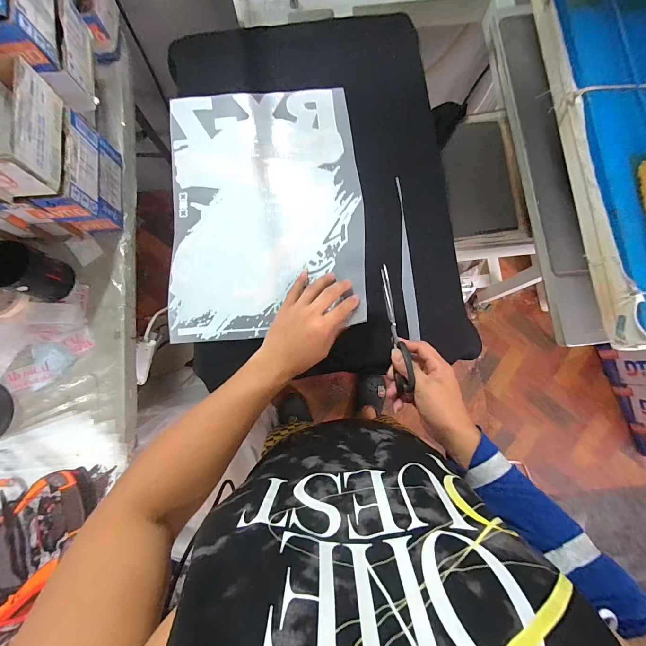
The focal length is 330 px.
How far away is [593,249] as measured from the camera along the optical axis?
41.7 centimetres

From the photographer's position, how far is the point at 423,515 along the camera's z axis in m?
0.261

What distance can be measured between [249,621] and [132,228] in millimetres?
715

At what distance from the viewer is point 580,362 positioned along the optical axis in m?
1.445

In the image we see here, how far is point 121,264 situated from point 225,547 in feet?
2.000

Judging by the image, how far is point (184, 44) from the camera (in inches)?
22.23

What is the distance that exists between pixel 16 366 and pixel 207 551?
651mm

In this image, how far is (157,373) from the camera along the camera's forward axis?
137.2 cm

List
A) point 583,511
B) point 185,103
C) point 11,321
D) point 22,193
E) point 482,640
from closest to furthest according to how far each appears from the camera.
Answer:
1. point 482,640
2. point 22,193
3. point 185,103
4. point 11,321
5. point 583,511

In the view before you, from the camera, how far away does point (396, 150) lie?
20.72 inches

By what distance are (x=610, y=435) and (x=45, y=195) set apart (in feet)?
6.641

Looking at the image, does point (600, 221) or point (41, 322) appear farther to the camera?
point (41, 322)

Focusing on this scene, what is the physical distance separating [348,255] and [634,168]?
364 mm

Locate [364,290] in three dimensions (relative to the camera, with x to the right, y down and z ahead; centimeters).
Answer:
(6.3, -4.9, 49.4)

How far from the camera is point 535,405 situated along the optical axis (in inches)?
55.72

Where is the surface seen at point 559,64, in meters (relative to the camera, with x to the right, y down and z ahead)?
(0.318, -0.348, 0.439)

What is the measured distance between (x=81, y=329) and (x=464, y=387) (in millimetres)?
1365

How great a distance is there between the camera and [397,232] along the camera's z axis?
511 mm

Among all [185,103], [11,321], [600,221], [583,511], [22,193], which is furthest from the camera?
[583,511]

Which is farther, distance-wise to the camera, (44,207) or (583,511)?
(583,511)

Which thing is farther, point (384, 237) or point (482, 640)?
point (384, 237)

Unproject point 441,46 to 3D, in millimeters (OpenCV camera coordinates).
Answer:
(365, -849, 1001)

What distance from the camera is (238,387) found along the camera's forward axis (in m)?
0.400
